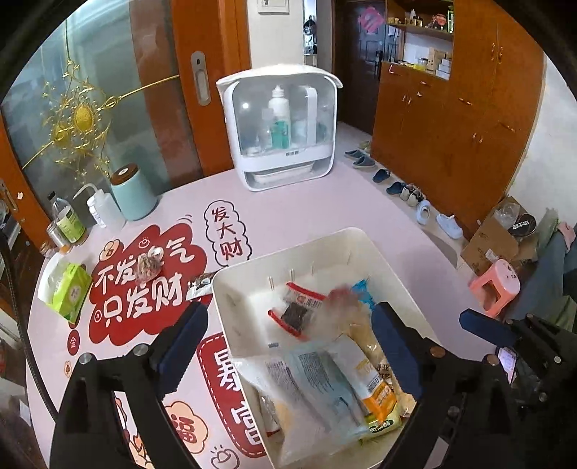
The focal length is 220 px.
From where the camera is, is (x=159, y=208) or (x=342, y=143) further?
(x=342, y=143)

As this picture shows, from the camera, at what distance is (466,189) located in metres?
1.213

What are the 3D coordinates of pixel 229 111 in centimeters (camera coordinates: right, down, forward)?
(-11.9, -27.3, 38.6)

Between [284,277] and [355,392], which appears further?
[284,277]

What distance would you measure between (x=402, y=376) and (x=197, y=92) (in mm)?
659

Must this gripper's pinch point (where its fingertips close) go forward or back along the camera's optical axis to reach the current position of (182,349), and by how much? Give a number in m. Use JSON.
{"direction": "back", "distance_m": 0.050}

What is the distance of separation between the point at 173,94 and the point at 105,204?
1.130 feet

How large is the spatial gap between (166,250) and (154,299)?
0.123m

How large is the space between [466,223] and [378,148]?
3.705ft

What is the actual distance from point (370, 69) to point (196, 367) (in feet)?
10.004

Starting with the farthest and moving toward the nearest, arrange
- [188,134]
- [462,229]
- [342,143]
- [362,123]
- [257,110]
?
[362,123]
[342,143]
[462,229]
[188,134]
[257,110]

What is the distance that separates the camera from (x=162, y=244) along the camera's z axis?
453mm

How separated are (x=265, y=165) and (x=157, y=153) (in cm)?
36.0

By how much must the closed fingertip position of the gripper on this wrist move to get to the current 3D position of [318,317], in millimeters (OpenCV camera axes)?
(50, 82, 208)

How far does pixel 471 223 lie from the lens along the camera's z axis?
1267 mm

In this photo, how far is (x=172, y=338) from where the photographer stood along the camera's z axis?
3.06 inches

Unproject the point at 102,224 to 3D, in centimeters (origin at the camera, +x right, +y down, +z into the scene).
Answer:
(-55.6, -6.0, 49.4)

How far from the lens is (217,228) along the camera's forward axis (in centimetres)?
47.9

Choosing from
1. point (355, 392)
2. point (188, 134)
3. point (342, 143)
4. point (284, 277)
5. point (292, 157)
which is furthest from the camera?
point (342, 143)

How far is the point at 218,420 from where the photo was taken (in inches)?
9.24

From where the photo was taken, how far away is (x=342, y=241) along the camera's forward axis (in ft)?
1.177

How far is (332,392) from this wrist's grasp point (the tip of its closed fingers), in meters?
0.159

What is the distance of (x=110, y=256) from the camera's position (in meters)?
0.435

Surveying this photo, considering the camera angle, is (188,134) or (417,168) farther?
(417,168)

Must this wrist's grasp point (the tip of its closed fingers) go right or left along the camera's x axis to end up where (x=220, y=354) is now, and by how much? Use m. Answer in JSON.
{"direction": "left", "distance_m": 0.104}

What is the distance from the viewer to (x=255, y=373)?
0.630ft

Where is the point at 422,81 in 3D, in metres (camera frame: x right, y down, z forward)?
(1.048, -1.264, 1.122)
